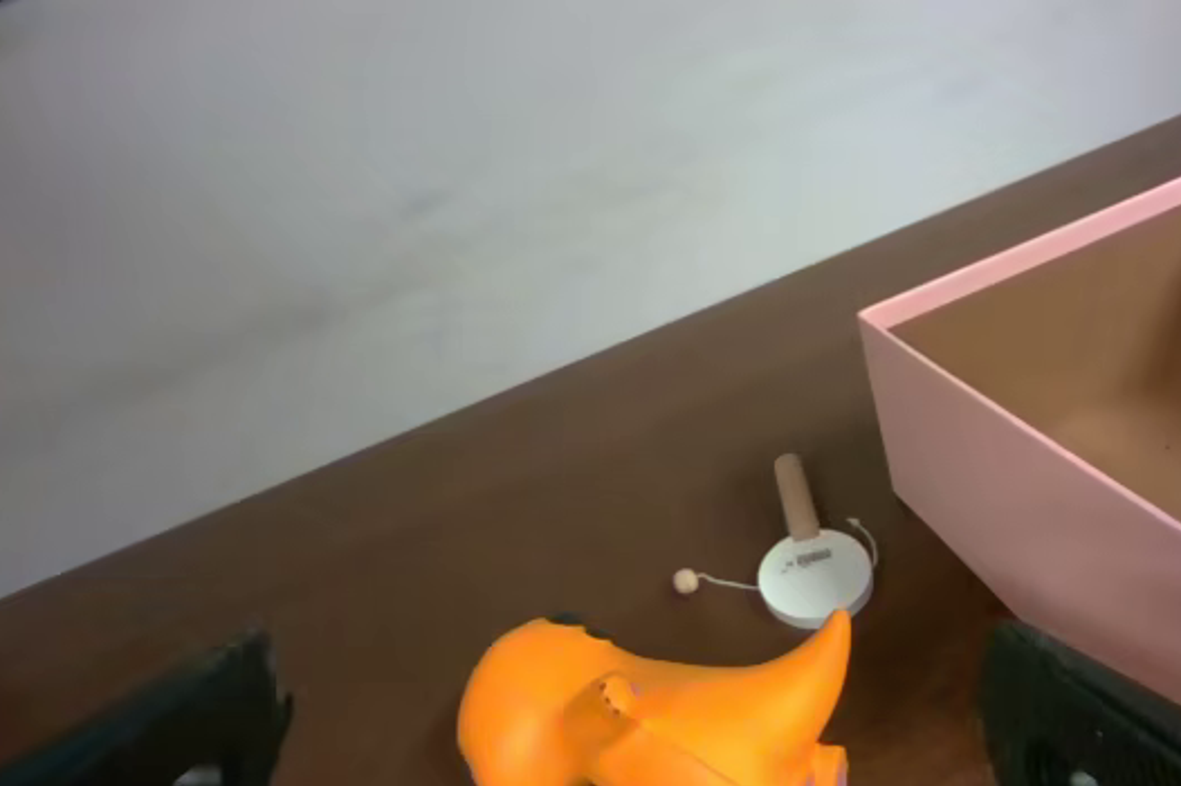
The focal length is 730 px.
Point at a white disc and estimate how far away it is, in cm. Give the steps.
Position in the image: (818, 571)
Endpoints: (763, 592), (872, 567)
Span in pixels = sqrt((872 - 763)**2 + (592 - 567)**2) = 112 px
Real span ~ 4.9 cm
Depth = focal length * real span / span in pixels = 730 * 4.9 / 112 = 31.9 cm
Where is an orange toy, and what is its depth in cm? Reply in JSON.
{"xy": [672, 733], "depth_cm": 21.7}
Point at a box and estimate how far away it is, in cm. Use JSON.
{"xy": [1112, 373], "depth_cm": 35.5}
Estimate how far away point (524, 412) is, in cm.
58.6
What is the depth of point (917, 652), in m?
0.282
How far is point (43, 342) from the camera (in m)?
0.549
